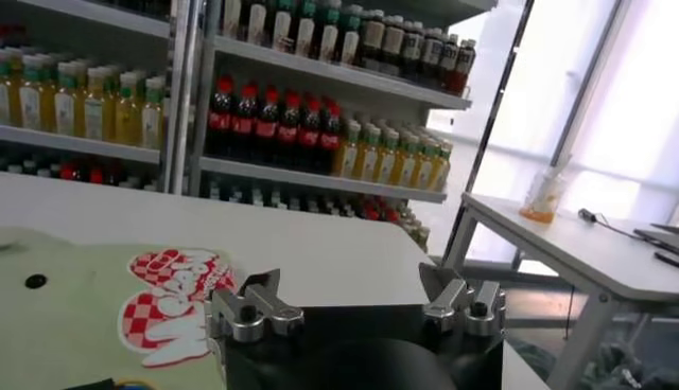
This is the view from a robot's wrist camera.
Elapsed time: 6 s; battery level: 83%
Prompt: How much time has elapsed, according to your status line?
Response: 6 seconds

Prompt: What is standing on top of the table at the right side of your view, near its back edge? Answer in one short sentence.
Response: It is a clear cup with some orange-coloured contents.

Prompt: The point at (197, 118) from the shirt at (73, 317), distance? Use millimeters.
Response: About 833 mm.

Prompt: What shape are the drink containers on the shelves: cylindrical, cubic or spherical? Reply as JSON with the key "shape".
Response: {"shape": "cylindrical"}

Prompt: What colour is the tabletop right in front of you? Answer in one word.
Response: White

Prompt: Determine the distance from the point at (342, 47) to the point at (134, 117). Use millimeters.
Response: About 666 mm.

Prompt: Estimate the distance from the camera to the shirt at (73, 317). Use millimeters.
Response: About 297 mm.

